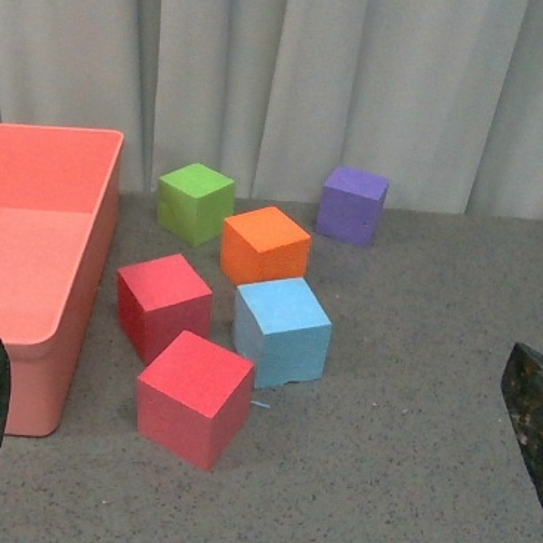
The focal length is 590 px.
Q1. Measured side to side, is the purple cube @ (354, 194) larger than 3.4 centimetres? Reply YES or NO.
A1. YES

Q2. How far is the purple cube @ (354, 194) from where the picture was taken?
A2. 63.0 centimetres

